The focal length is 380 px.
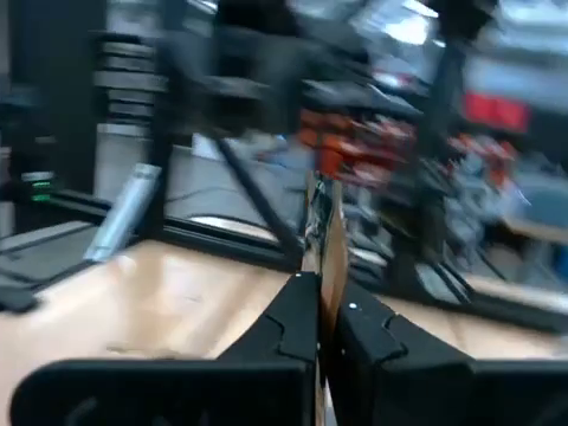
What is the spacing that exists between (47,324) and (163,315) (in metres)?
0.097

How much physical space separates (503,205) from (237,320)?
1785 millimetres

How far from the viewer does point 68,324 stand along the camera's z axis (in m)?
0.325

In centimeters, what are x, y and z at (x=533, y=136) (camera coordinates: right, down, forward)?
(129.0, -39.6, 198.9)

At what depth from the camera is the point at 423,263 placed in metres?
0.494

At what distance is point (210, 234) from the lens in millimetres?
580

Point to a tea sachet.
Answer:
(324, 231)

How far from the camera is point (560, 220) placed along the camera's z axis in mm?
1710

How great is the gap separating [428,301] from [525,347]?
0.113 metres

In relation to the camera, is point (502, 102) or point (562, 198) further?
point (502, 102)

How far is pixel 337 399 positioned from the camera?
0.082 meters

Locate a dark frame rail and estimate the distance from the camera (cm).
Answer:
(241, 247), 53.8 cm

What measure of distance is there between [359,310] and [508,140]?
7.488 feet

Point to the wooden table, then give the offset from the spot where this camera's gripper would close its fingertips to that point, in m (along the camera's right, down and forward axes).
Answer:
[136,312], offset (-0.150, 0.077, 0.254)

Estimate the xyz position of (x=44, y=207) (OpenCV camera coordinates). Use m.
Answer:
(-0.383, -0.009, 0.599)

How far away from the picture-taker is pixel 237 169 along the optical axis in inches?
19.82

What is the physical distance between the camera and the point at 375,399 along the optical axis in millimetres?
60

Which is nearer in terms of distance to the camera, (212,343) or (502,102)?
(212,343)

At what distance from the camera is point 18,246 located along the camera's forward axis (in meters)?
2.344

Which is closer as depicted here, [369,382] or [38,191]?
[369,382]
